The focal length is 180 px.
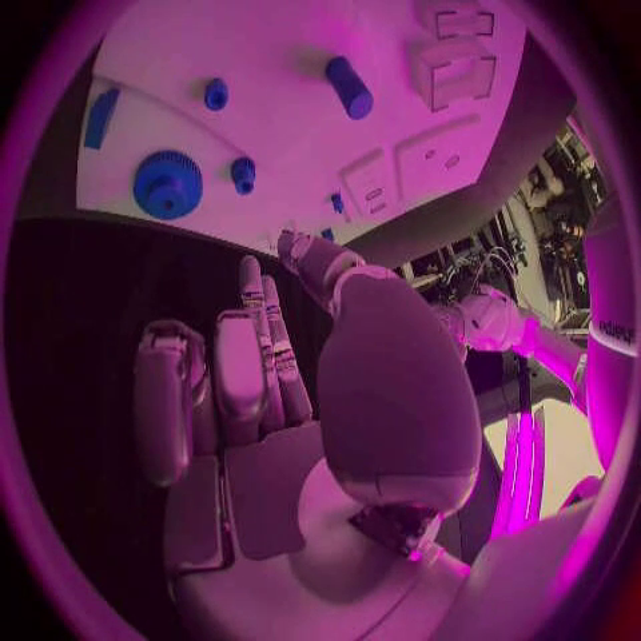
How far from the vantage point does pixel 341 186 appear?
19.3cm

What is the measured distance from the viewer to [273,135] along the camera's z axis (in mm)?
110

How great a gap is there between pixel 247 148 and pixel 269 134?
0.020 metres

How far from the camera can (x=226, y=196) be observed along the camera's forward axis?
0.153 m

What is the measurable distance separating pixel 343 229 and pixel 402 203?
4.15 inches

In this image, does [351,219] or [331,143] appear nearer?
[331,143]

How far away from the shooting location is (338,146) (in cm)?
13.7

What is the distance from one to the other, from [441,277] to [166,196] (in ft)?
5.380

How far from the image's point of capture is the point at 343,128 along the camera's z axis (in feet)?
0.391

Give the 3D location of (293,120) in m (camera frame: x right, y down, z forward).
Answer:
(-0.017, -0.119, 0.103)

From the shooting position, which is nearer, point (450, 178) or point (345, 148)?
point (345, 148)

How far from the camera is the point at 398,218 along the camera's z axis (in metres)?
0.298

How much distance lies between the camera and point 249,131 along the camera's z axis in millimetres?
100

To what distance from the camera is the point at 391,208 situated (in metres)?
0.258

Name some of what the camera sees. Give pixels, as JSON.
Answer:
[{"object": "blue gear", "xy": [167, 182]}]

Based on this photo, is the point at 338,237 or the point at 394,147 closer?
the point at 394,147

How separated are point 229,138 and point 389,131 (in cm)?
14.0

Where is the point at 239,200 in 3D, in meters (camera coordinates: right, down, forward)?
(-0.081, -0.102, 0.166)
